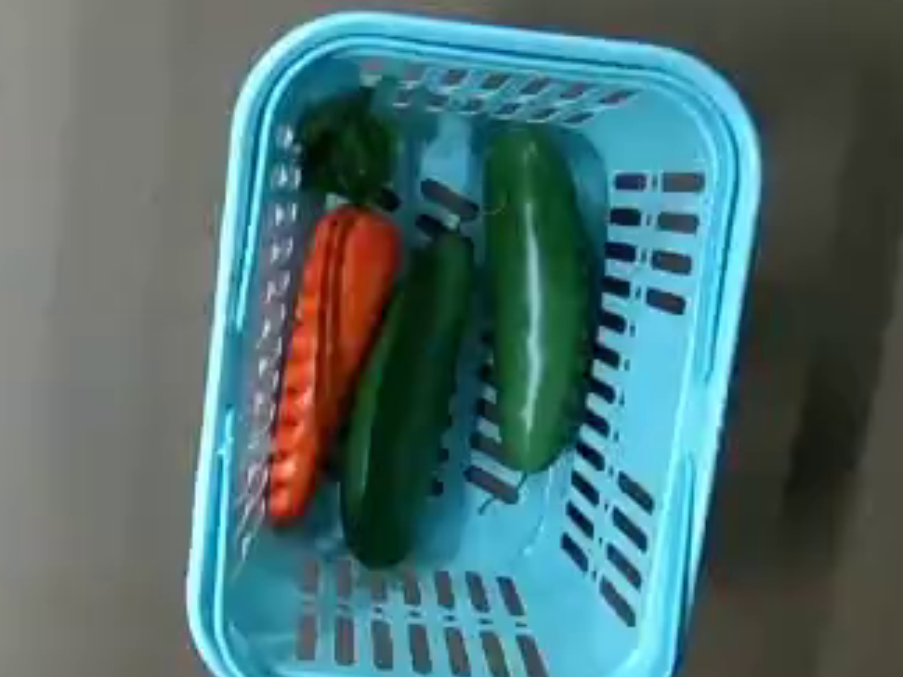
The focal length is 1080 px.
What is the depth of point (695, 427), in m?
0.425
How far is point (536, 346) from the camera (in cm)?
52.5
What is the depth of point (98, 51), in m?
0.540
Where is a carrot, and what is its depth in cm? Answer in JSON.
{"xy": [330, 358], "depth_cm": 52.8}
